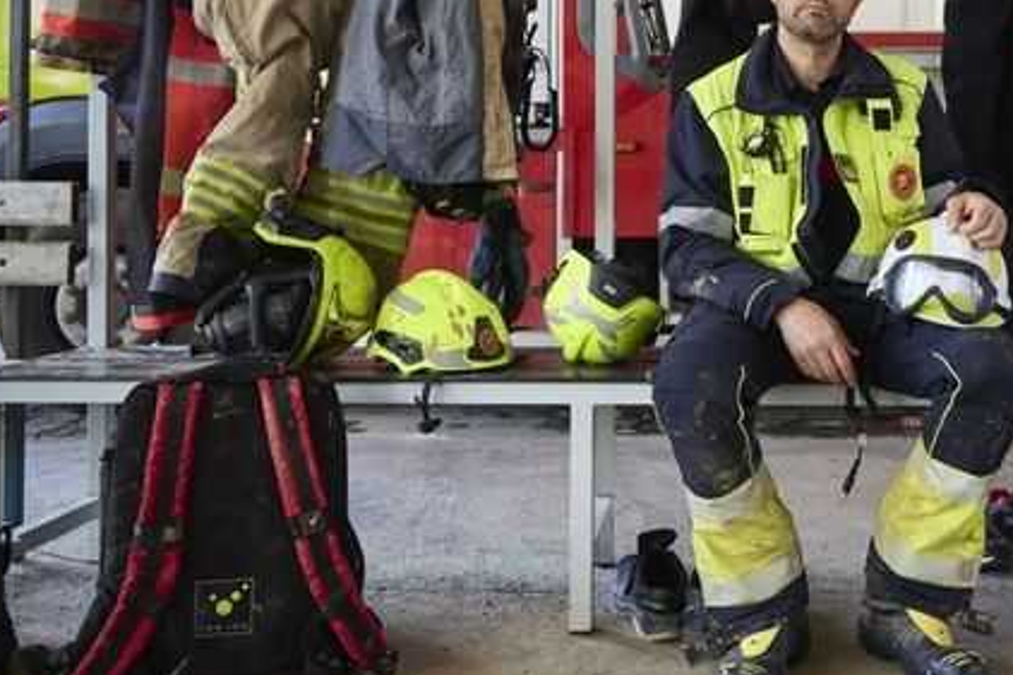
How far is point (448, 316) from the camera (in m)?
2.312
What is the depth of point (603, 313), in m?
2.404
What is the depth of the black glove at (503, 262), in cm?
277.1
